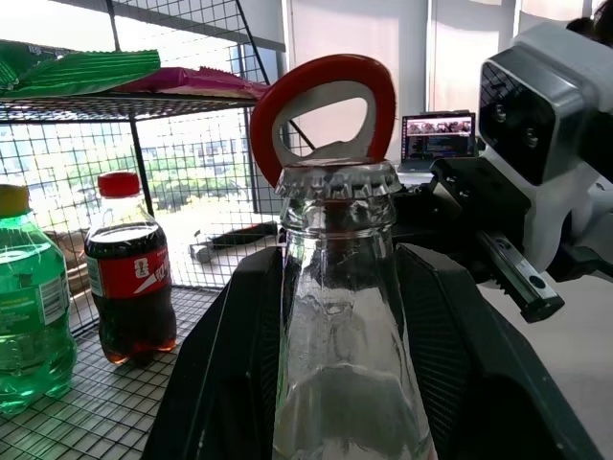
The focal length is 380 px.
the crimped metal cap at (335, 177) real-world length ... 29 mm
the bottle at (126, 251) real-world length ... 155 mm
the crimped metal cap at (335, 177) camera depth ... 88 mm
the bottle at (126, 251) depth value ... 285 mm
